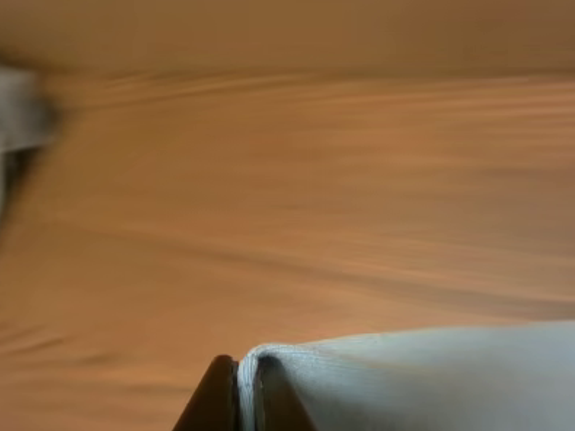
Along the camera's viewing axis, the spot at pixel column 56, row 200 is 41.4 centimetres out.
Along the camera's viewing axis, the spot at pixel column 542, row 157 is 31.2 centimetres out.
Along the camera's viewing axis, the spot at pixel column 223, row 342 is 31.3 centimetres out.
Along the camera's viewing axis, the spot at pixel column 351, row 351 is 29.1 centimetres out.
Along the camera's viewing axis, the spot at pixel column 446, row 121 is 34.2 centimetres out.
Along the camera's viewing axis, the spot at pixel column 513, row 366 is 26.5 centimetres out.
